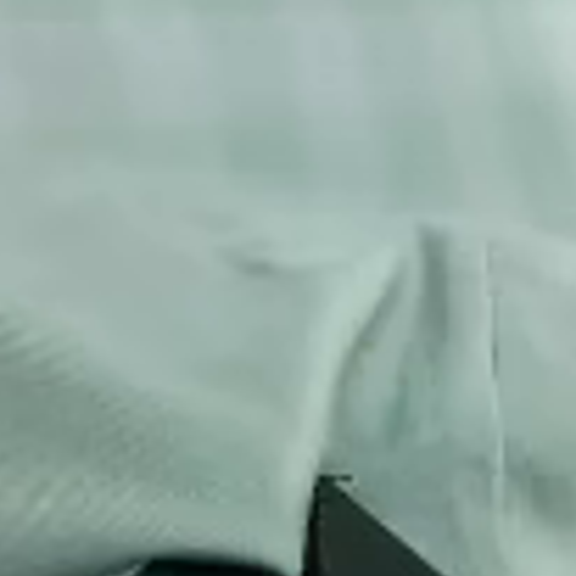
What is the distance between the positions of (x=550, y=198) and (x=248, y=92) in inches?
6.16

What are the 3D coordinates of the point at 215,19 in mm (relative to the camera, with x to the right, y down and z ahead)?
(-27, -99, 499)

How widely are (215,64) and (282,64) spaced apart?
0.101 ft

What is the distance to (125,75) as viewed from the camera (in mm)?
470

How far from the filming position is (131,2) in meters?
0.480

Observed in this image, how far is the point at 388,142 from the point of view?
1.754 feet

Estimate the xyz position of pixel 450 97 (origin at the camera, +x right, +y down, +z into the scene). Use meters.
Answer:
(0.067, -0.079, 0.559)

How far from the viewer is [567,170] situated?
0.593 meters

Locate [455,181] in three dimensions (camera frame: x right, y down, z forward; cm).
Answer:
(6.9, -4.4, 55.1)

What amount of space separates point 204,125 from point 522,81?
173 mm

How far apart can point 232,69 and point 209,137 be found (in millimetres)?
31

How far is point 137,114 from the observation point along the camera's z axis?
1.538 feet

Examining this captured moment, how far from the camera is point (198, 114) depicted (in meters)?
0.485

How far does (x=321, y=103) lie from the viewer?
519 mm

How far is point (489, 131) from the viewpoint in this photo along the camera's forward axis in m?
0.569

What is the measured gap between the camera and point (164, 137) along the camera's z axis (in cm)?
47.4
